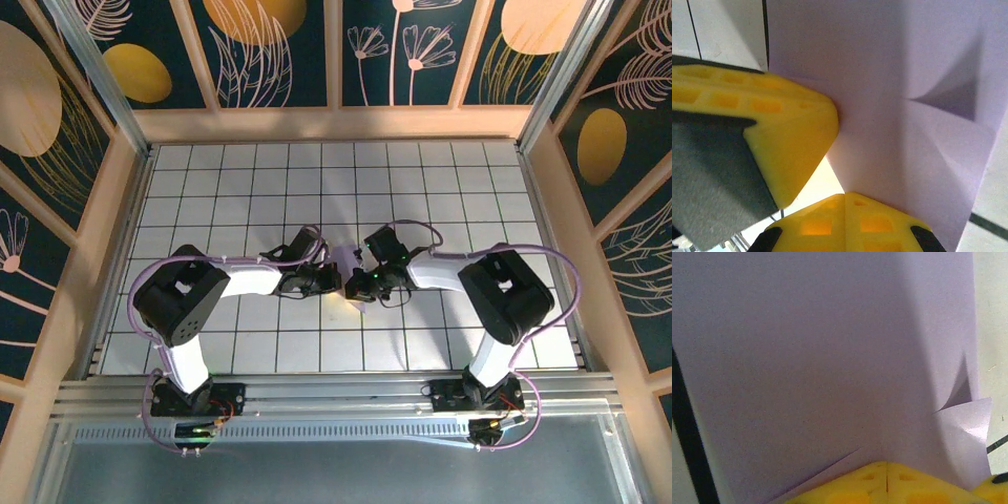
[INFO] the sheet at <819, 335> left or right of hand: left
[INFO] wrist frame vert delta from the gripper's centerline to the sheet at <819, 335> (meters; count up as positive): 0.049
